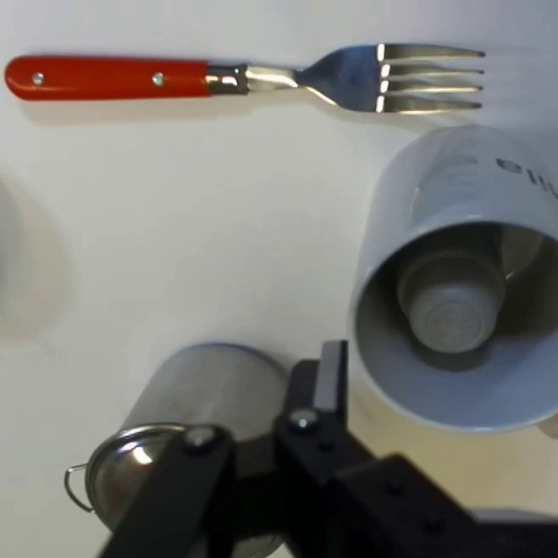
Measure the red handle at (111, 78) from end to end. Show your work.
Real span ~ 8.1 cm
Opposite edges: (5, 78), (205, 78)
Span in pixels = 205 - 5 = 200 px
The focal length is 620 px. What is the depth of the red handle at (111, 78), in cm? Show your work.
Depth = focal length * real span / span in pixels = 620 * 8.1 / 200 = 25.1 cm
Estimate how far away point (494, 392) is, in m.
0.224
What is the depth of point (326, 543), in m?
0.104
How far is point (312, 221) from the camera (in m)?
0.285
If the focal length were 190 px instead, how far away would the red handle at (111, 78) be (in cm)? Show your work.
Depth = focal length * real span / span in pixels = 190 * 8.1 / 200 = 7.7 cm
